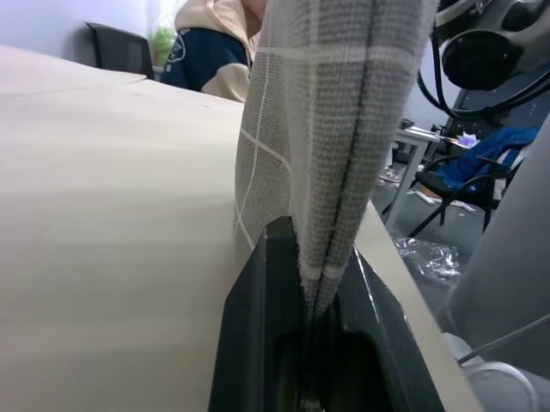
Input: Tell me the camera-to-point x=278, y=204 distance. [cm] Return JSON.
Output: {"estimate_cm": 10.4}
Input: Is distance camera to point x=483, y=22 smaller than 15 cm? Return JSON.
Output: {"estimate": false}
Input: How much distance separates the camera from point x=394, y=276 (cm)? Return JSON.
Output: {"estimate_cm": 22.6}
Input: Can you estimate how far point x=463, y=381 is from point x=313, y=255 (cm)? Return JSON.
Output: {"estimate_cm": 13.5}
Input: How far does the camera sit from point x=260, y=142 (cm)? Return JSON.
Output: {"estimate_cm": 11.9}
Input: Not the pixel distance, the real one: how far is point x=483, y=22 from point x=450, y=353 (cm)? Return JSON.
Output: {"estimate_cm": 29.6}
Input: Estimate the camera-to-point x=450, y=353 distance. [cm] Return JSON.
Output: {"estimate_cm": 16.4}
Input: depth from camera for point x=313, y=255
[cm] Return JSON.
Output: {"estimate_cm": 6.1}
